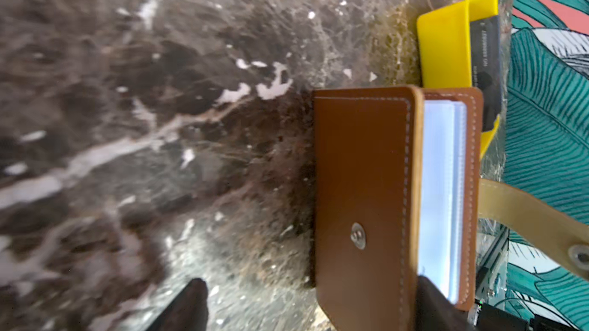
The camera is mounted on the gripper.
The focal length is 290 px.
What vertical correction in the tool frame aligns the tool tip with the yellow tray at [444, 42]? Reply in plain English. Jog 4.3 cm up.
Would the gripper have to move left or right to meet the yellow tray? Reply in plain English. right
Align with the tan card holder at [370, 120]: left or right? Reply in plain English. Should be right.
the depth at the tan card holder? Reply in plain English. It's roughly 10.8 cm from the lens.
The yellow tray — how far ahead of the fingertips along the approach axis? Reply in plain English. 16.2 cm or so.
